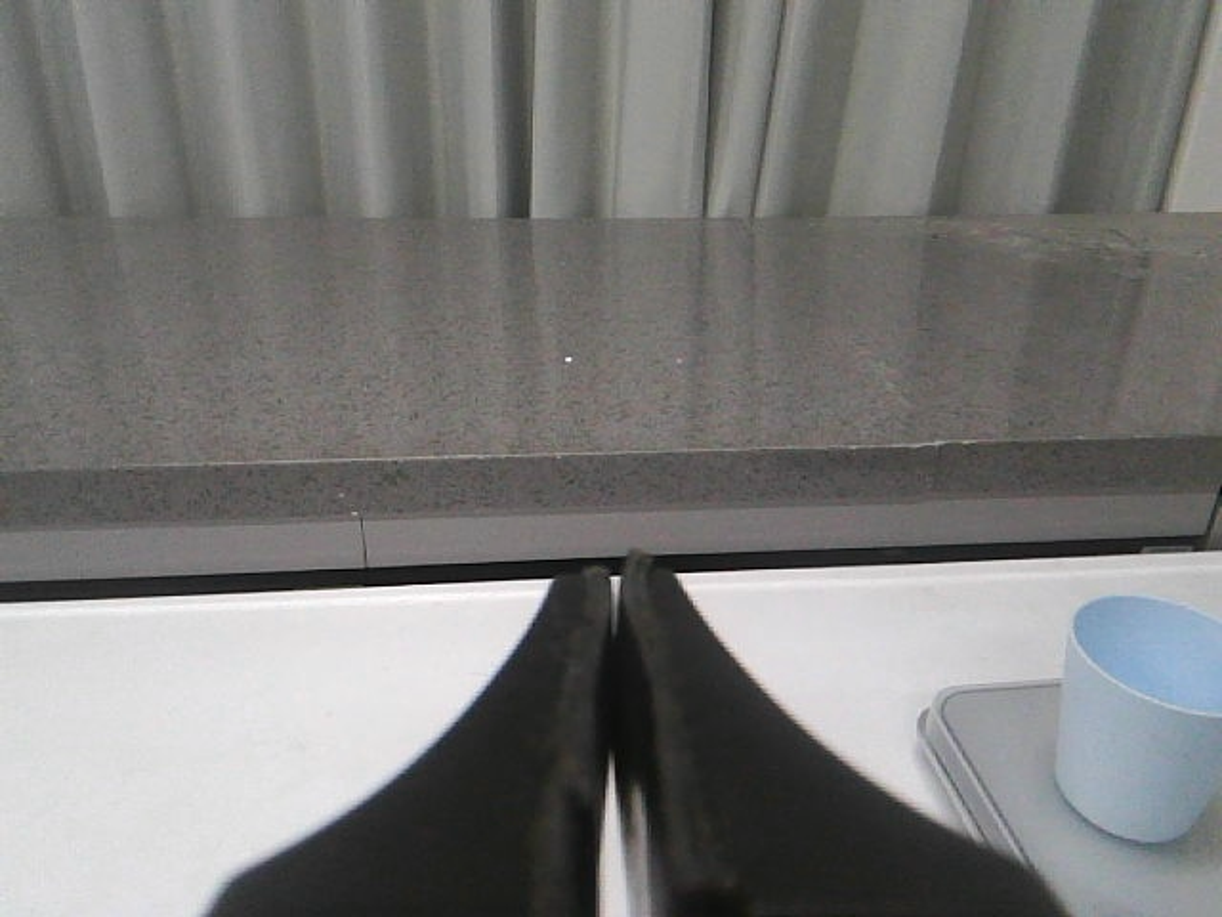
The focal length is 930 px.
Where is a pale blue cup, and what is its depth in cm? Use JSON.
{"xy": [1138, 736], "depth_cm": 37.0}
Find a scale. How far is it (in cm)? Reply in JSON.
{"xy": [990, 734], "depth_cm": 45.6}
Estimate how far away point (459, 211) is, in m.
1.159
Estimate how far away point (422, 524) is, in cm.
60.6
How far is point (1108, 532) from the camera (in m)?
0.663
